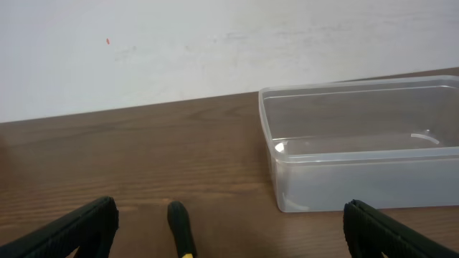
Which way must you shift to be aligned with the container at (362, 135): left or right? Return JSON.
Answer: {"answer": "right"}
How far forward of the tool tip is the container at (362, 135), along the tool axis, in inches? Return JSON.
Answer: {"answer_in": 11.6}
